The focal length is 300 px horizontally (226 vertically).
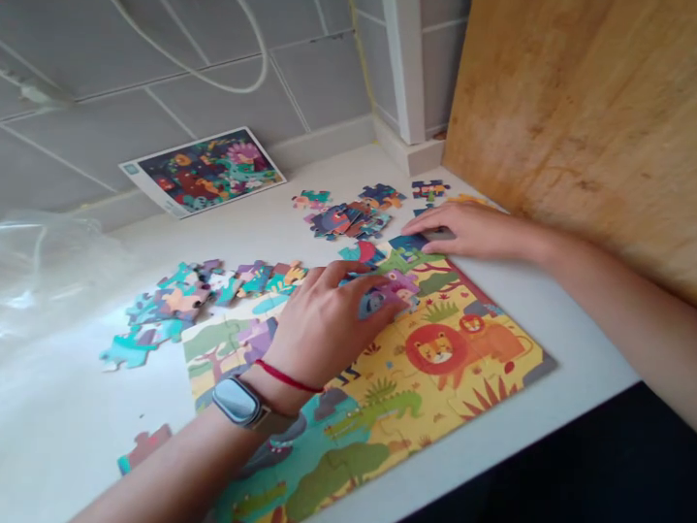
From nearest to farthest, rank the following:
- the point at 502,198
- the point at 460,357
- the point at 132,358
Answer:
the point at 460,357, the point at 502,198, the point at 132,358

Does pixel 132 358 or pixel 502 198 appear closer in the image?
pixel 502 198

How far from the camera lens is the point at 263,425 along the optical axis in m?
0.242

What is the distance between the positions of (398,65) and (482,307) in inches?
13.84

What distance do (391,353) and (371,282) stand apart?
9.4cm

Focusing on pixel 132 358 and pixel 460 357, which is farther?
pixel 132 358

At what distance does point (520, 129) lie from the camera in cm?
26.0

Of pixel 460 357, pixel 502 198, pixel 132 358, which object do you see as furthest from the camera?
pixel 132 358

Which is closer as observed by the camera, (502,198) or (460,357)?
(460,357)

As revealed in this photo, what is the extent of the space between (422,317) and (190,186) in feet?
1.314

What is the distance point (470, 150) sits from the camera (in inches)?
13.79

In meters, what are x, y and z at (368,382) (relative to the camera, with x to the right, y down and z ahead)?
(0.022, 0.145, 0.312)

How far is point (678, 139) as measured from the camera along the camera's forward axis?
0.515 ft

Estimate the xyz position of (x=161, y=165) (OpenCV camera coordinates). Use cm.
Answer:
(-25.8, -17.6, 42.7)

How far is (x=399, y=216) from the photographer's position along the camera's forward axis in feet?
1.311

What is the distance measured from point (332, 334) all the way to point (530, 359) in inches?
7.23

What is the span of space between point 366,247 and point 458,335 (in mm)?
165

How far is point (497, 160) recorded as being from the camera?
1.039 ft

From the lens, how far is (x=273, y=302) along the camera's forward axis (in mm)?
380

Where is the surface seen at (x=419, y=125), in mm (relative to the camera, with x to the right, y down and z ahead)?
(93, -239, 359)

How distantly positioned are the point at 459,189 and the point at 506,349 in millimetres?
270

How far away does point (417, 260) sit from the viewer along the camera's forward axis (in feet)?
1.184

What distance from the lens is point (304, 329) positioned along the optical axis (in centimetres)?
27.1
